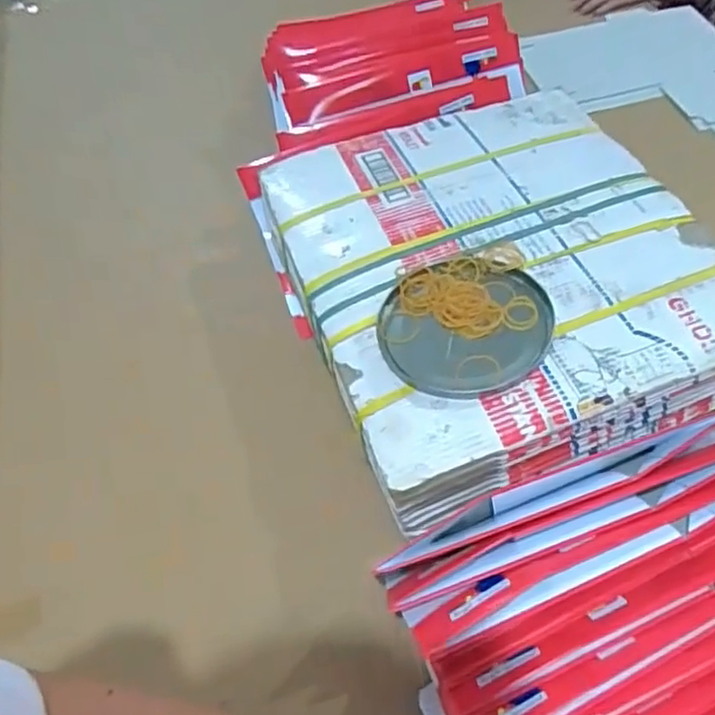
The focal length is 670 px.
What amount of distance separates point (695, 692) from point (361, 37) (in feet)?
3.063

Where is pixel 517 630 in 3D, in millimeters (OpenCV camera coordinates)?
(131, 221, 518)

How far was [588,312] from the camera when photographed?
637 millimetres

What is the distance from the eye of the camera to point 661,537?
1.704 ft

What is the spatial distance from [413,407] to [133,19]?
1243 mm

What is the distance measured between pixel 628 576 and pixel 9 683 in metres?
0.437

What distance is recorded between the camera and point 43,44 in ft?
4.525

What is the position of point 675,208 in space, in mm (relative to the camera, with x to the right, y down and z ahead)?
(360, -169, 707)

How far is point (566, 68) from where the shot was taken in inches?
44.56

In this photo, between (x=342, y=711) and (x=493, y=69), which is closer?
(x=342, y=711)

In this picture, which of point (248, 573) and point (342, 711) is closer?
point (342, 711)

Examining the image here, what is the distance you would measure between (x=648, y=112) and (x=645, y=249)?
1.623 feet

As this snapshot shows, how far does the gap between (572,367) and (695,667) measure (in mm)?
267

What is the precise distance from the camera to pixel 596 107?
1063 millimetres

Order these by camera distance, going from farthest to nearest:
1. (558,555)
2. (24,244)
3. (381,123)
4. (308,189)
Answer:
(24,244) > (381,123) > (308,189) > (558,555)

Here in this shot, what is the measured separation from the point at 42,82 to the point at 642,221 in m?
1.178

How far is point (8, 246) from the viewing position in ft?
4.203

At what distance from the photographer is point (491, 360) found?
61.2 centimetres

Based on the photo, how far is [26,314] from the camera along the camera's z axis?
119.5 cm

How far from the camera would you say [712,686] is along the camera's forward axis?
44.7 centimetres

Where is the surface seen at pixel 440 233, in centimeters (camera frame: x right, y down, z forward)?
(9.7, -13.8, 73.8)

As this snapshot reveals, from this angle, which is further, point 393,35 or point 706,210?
point 393,35

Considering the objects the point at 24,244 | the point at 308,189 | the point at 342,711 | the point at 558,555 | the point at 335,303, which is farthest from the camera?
the point at 24,244
